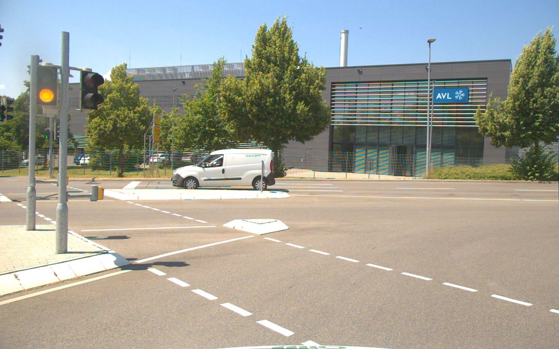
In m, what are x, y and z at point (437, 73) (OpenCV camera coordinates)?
(16.21, -9.86, 49.57)

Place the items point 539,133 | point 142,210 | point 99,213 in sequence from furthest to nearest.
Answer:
1. point 539,133
2. point 142,210
3. point 99,213

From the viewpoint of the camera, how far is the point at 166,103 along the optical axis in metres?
70.6

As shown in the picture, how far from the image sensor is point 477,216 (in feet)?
47.7

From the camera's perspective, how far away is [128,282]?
6.22 meters

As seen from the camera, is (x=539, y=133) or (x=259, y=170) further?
(x=539, y=133)

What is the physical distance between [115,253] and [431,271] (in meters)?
4.90

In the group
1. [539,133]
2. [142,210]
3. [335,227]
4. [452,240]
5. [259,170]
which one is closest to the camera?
[452,240]

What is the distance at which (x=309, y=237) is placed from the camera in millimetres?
10277

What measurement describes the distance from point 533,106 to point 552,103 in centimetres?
98

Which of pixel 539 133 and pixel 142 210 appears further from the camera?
pixel 539 133

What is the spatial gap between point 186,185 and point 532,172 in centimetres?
2049

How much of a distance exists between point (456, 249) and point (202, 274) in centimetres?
533

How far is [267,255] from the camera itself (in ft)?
27.3

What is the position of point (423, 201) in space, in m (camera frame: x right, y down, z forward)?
(5.52, 1.12, 18.66)

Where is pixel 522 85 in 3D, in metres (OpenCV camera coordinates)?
(13.92, -4.79, 27.48)

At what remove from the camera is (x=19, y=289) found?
5.56m

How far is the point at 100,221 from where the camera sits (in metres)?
11.9

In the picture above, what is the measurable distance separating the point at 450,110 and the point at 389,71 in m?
7.70

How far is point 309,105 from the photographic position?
97.8 ft

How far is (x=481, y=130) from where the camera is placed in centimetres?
2893

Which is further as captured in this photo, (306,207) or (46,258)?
(306,207)

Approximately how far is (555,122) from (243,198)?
66.6ft
